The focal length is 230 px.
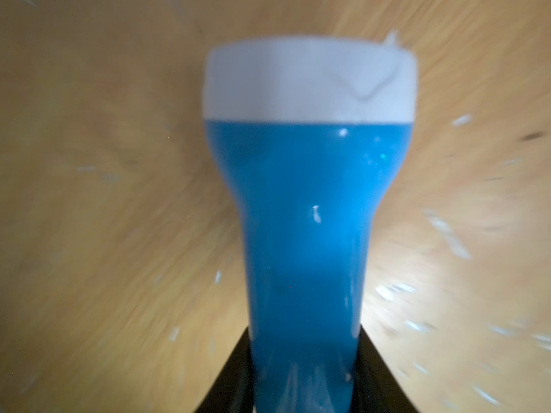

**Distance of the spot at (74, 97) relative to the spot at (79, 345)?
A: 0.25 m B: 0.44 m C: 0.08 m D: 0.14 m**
D

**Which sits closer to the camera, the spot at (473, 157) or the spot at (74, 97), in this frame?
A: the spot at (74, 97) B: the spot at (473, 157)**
B

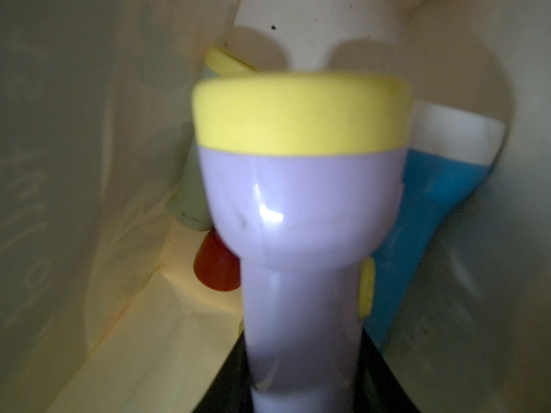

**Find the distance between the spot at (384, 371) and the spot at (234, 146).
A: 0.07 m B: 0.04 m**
A

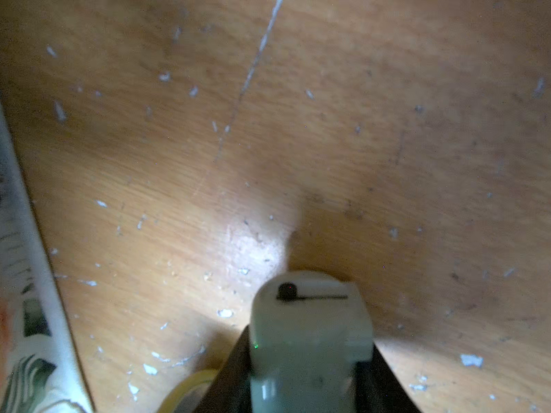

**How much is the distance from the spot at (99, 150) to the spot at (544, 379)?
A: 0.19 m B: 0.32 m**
A

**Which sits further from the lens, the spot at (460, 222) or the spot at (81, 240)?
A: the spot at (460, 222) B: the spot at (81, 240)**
B

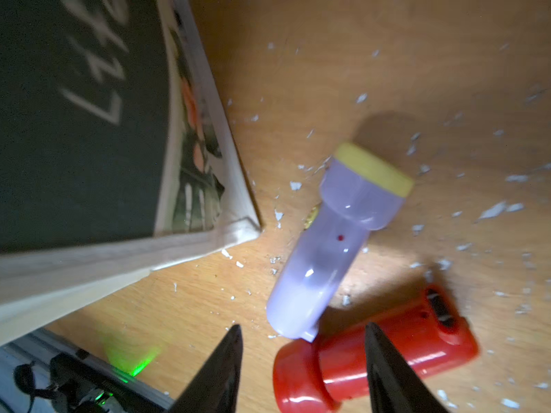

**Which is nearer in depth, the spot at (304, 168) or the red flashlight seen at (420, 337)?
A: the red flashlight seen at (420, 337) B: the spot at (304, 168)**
A

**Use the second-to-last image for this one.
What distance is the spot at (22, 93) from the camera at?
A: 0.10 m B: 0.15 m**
A

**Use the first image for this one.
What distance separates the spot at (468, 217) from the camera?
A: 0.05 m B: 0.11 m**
B

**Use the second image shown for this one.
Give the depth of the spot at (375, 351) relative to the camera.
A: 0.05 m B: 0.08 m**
B

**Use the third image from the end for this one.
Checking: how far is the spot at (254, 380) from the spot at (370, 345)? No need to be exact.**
0.04 m

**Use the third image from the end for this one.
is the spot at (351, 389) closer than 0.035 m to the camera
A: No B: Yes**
A

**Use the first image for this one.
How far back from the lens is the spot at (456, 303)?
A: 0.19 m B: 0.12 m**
B

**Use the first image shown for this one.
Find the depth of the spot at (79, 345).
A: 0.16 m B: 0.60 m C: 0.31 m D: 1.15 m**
A

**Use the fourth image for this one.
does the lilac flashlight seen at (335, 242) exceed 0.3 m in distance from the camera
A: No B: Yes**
A

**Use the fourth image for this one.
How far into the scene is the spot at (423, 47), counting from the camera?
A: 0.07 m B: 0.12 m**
B

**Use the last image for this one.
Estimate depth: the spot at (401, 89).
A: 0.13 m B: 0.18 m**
A

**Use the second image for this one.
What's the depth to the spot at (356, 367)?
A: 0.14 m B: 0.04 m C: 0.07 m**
C

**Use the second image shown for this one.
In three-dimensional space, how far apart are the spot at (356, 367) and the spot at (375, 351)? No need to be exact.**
0.01 m

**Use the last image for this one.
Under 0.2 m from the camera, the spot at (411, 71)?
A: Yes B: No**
A

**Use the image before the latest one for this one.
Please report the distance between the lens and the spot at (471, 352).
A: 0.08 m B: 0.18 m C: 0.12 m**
A

